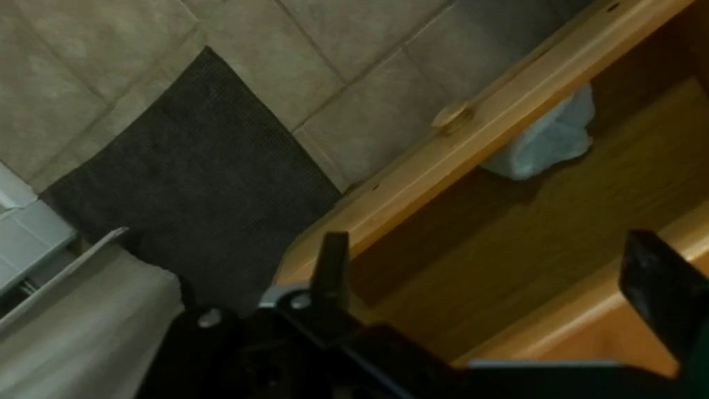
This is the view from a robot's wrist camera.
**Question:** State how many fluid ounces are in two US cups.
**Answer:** Two US cups hold 16 US fluid ounces.

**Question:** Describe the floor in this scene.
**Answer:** The floor is covered in beige-brown tiles with visible grout lines.

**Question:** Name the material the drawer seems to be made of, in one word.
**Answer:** Wood

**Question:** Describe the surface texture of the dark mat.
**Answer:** The mat has a fuzzy, carpet-like middle with a ribbed border.

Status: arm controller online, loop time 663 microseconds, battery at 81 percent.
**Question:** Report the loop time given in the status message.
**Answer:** The loop time is 663 microseconds.

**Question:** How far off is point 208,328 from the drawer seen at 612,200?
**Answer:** 57.6 centimetres

